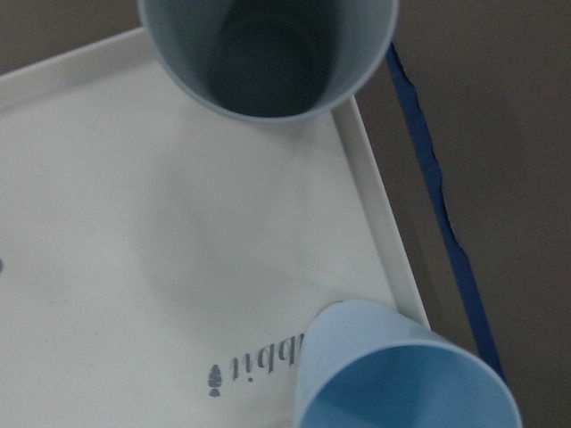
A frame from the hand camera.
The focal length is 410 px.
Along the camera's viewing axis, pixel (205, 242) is 20.9 centimetres out.
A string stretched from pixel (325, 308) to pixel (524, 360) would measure 11.4 centimetres.
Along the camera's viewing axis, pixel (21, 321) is 20.7 centimetres out.
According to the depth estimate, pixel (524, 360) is 22.5 centimetres from the camera.
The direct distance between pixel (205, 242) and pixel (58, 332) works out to 8.7 centimetres.
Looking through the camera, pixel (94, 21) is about 20.0 centimetres away.
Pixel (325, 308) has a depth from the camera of 21.5 centimetres.
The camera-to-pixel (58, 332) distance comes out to 20.8 centimetres.
